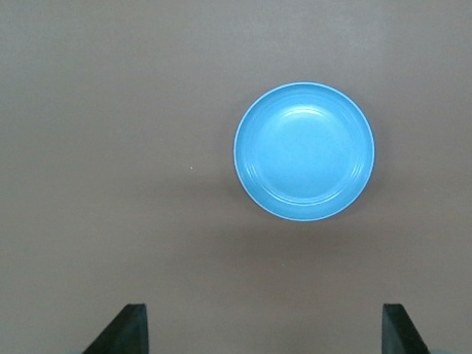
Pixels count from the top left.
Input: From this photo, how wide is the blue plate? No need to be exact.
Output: 8 in
